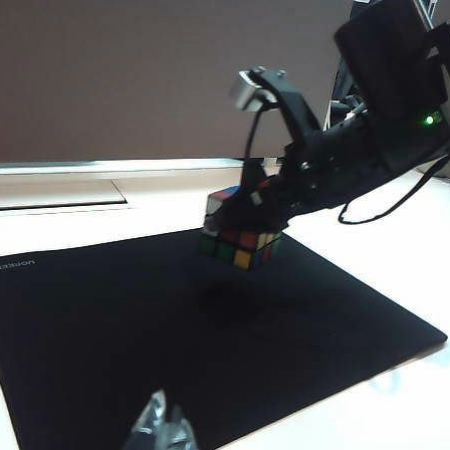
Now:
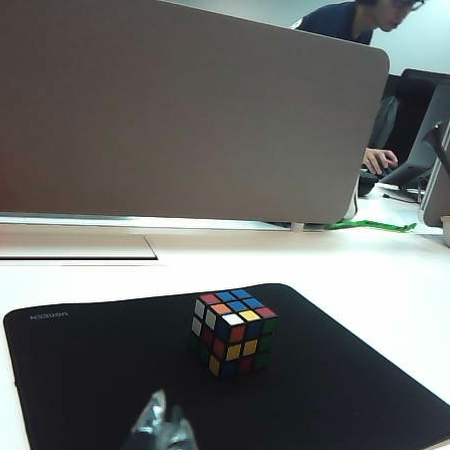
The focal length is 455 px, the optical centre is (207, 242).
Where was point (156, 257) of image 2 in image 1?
[125, 200]
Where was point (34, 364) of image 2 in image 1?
[2, 313]
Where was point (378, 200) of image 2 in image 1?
hidden
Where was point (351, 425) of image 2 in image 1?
[329, 347]
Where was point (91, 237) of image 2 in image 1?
[56, 184]
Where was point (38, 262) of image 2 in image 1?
[0, 213]
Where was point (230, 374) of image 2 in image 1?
[207, 308]
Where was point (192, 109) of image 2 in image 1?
[150, 39]
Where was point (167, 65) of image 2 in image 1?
out of view
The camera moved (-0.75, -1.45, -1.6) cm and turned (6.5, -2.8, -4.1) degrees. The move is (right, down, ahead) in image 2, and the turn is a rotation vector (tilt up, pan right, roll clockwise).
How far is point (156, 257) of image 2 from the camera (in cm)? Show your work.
Match in image 1: (125, 200)
Lens distortion: small
Without the rotation = (125, 200) rotated by (-6.5, 2.8, 4.1) degrees = (149, 247)
Parallax in y = 247 - 257 = -10 px
Pixels from centre = 247 - 242 = 5 px
Depth = (focal length * move down - pixels from centre * move ahead) / parallax = (455 * (-1.45) - 5 * (-1.6)) / (-10) = (-659.75 - (-8)) / (-10) = -651.75 / (-10) = 65.2 cm
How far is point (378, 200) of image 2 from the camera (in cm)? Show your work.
Match in image 1: hidden, so can't triangulate
Estimated depth ~ 127.5 cm
